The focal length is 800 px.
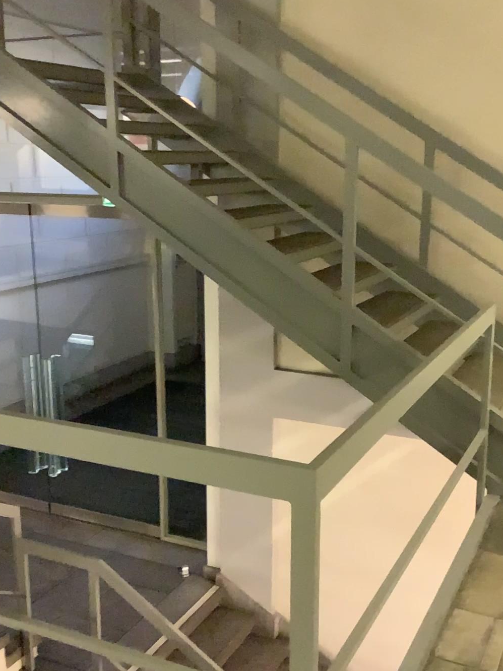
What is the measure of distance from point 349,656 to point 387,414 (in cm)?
61

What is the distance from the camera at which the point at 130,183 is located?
13.6 ft

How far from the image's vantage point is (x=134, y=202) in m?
4.17

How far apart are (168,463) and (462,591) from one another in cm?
151

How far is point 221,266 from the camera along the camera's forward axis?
4.06 meters

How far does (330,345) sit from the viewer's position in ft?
12.8

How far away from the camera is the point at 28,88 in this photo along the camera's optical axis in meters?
4.38

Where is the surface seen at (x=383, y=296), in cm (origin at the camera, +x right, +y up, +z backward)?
(74, 22, -449)

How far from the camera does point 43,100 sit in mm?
4331

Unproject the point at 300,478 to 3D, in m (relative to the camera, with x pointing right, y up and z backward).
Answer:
(0.10, -0.29, -1.63)

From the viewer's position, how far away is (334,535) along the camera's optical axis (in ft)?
8.05

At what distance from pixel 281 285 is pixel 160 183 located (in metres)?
0.84

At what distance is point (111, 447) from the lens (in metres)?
1.81

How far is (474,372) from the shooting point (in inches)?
138

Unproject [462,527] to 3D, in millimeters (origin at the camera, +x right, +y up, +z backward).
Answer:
(755, -685, -2864)
